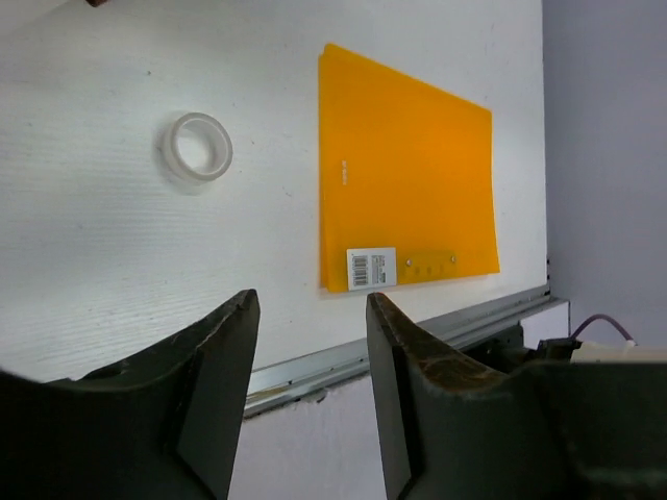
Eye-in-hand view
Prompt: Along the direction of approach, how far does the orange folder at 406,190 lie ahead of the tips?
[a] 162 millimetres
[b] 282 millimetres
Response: [b]

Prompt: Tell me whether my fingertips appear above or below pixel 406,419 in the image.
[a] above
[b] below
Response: [a]

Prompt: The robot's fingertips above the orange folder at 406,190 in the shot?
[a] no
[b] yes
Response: [a]

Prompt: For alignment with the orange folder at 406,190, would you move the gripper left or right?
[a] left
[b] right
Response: [b]

